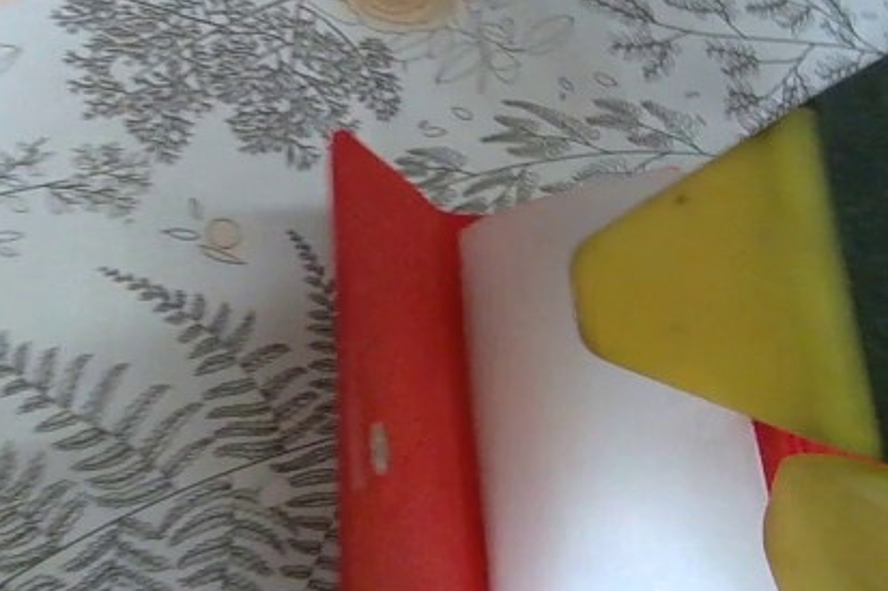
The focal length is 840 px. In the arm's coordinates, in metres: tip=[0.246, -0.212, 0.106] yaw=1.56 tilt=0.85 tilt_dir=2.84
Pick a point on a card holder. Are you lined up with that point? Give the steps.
Card holder: at (394, 415)
Going straight down, the gripper lands at: (214, 506)
Error right in the image ≈ 0.024 m
Error up in the image ≈ 0.014 m
Image right, in the arm's axes = (cos(yaw), sin(yaw)) = (cos(1.56), sin(1.56)) = (0.011, 1.000)
Image up, in the arm's axes = (-sin(yaw), cos(yaw)) = (-1.000, 0.011)
Move = error right × image right + error up × image up = 0.024 × (0.011, 1.000) + 0.014 × (-1.000, 0.011) = (-0.014, 0.024) m
New position = tip + move = (0.246, -0.212) + (-0.014, 0.024) = (0.232, -0.188) m
Distance to move = √((-0.014)² + 0.024²) = 0.028 m
Lined up (within 0.02 m)? 0.028 ≥ 0.02, so no
